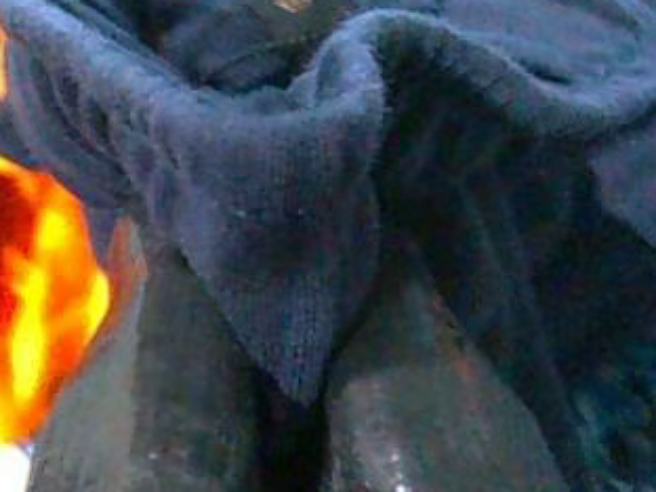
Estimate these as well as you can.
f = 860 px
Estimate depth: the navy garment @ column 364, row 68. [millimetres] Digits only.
67
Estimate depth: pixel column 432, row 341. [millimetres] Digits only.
66
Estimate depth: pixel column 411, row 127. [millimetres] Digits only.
81
